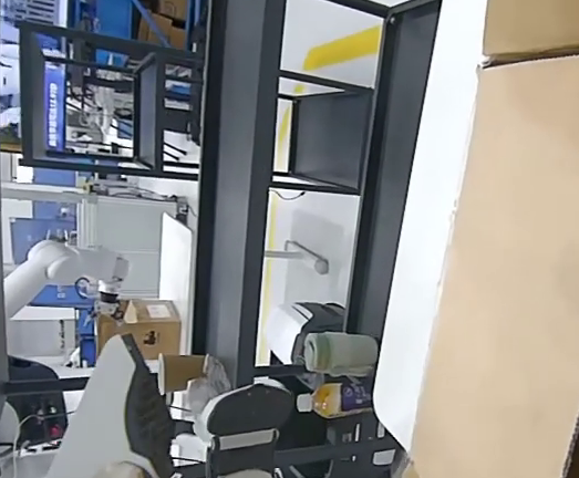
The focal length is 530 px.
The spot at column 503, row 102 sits 9.7 in from the camera.
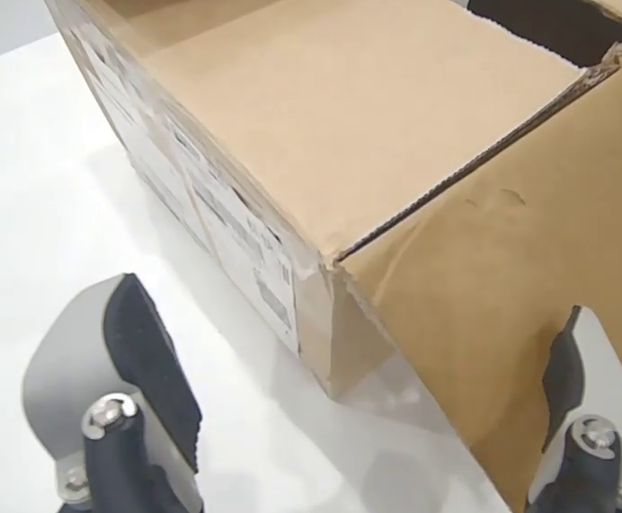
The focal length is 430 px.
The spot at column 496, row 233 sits 4.8 in from the camera.
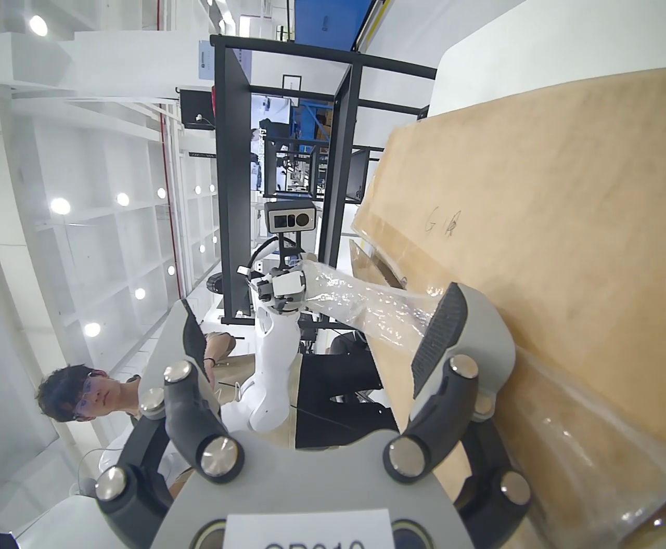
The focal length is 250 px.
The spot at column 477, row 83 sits 14.3 in from the camera.
